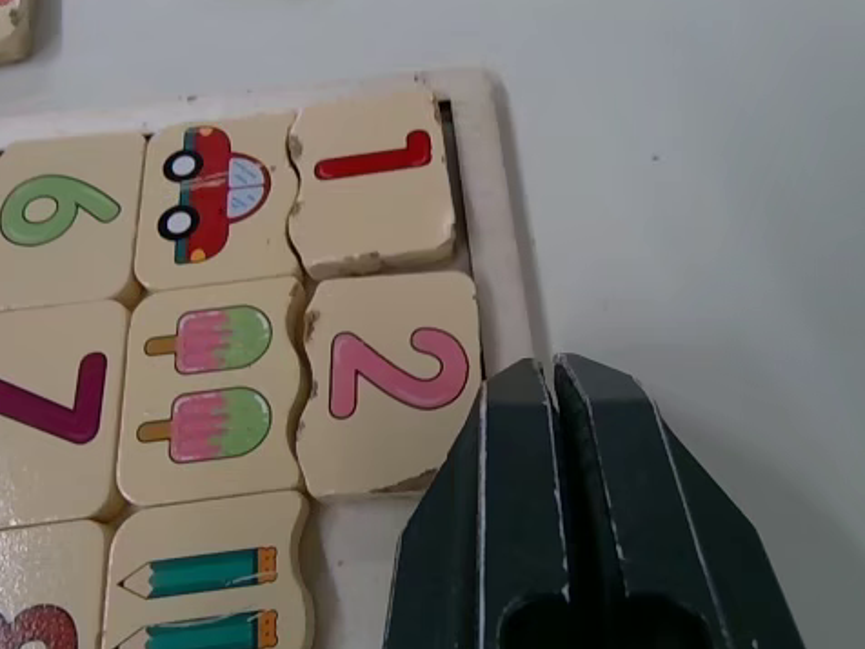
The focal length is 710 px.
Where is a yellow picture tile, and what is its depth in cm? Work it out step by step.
Pixel: (208, 611)
Endpoints: (104, 634), (311, 634)
Span in the image = 311 − 104 = 207 px
Physical span ≈ 2.8 cm
Distance from the camera = focal length × physical span / span in the image = 710 × 2.8 / 207 = 9.6 cm
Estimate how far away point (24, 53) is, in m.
0.142
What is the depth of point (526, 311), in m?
0.113
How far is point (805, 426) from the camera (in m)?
0.107
